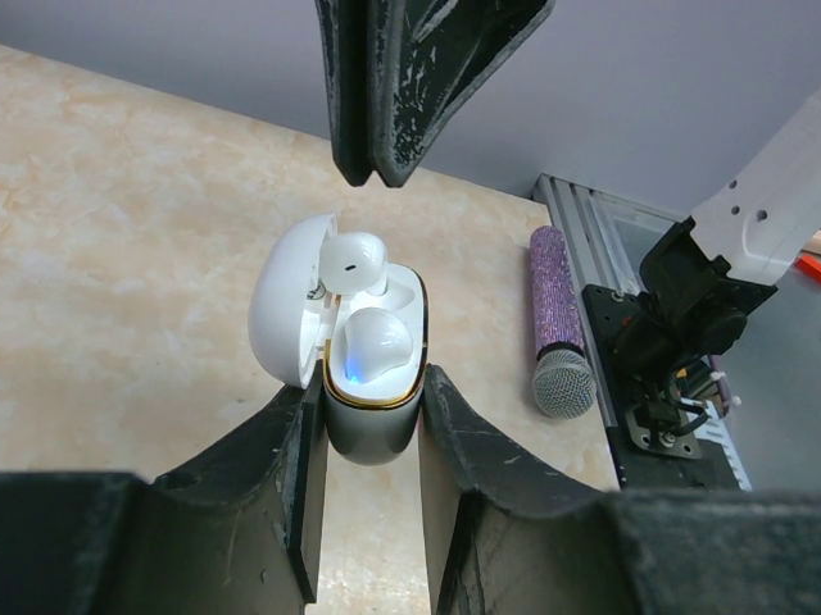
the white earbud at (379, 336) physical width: 1.4 cm
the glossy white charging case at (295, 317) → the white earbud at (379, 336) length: 1.8 cm
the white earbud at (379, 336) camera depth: 11.7 cm
